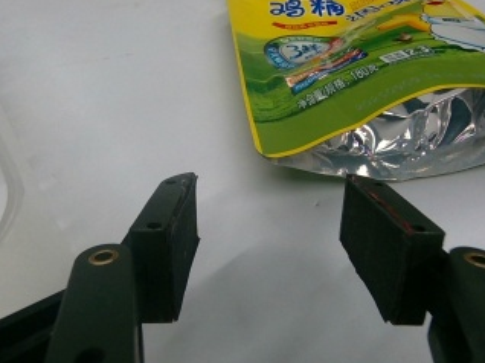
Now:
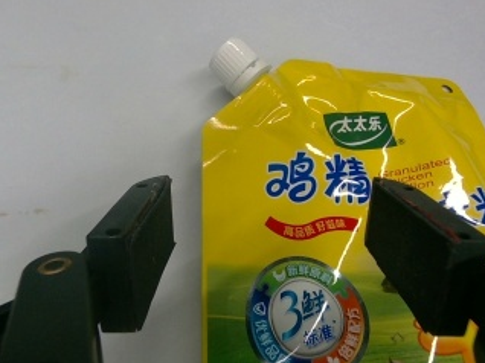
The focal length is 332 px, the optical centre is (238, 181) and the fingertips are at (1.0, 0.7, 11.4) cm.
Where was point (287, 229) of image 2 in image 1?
[287, 26]
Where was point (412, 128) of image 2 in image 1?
out of view
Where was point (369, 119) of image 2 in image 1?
out of view
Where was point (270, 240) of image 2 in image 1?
[276, 29]
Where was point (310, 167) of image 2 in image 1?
[298, 3]
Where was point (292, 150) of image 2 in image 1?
out of view
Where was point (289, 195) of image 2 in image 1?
[286, 15]
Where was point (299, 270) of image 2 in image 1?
[298, 38]
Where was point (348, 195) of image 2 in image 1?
[328, 12]
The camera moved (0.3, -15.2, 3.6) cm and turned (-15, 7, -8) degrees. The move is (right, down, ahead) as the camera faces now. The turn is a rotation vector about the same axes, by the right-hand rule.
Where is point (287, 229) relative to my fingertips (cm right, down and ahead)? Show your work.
Same point in image 1: (287, 26)
Lens distortion: small
Corrected for the turn = (287, 26) rotated by (15, -7, 8) degrees = (282, -86)
Disparity in y = -86 - 229 = -315 px
Pixels from centre = -86 - 181 = -267 px
Depth = (focal length · move down - pixels from centre · move ahead) / disparity = (332 · (-15.2) - (-267) · 3.6) / (-315) = (-5046.4 - (-961.2)) / (-315) = -4085.2 / (-315) = 13.0 cm
Right of the camera = (x - centre x) · depth / focal length = (287 - 238) · 13.0 / 332 = 1.9 cm
Down from the camera = (y - centre y) · depth / focal length = (229 - 181) · 13.0 / 332 = 1.9 cm
From the fingertips = (right, down, depth) - fingertips = (1.9, 1.9, 13.0) - (1.0, 0.7, 11.4) = (0.9, 1.2, 1.6) cm
Between the fingers? maybe
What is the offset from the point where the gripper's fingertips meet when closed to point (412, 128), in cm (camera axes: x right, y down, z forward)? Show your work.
Same point in image 1: out of view, so can't triangulate
Depth by eye ≈ 15.5 cm
Right of the camera = (x - centre x) · depth / focal length = (412 - 238) · 15.5 / 332 = 8.1 cm
Down from the camera = (y - centre y) · depth / focal length = (128 - 181) · 15.5 / 332 = -2.5 cm
From the fingertips = (right, down, depth) - fingertips = (8.1, -2.5, 15.5) - (1.0, 0.7, 11.4) = (7.1, -3.2, 4.1) cm
Between the fingers? no
